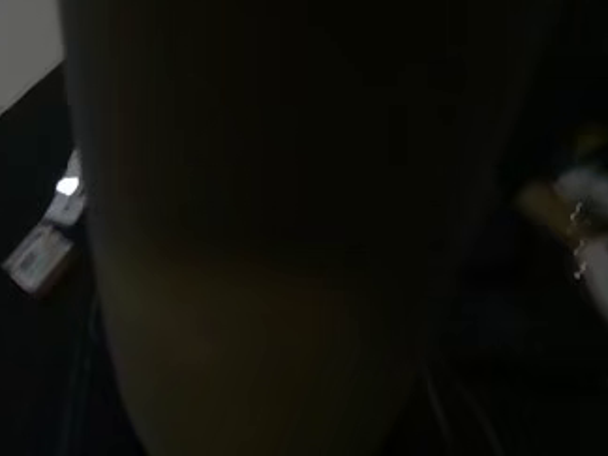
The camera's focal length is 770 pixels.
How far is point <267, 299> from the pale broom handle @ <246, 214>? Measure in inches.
0.3 inches
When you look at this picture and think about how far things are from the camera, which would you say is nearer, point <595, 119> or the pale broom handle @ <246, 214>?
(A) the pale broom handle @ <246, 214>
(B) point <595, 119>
(A)
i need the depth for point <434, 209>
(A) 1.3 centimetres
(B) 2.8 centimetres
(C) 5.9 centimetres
(C)
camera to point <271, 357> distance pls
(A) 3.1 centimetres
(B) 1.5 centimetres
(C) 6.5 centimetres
(C)
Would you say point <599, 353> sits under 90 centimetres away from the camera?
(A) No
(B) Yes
(B)
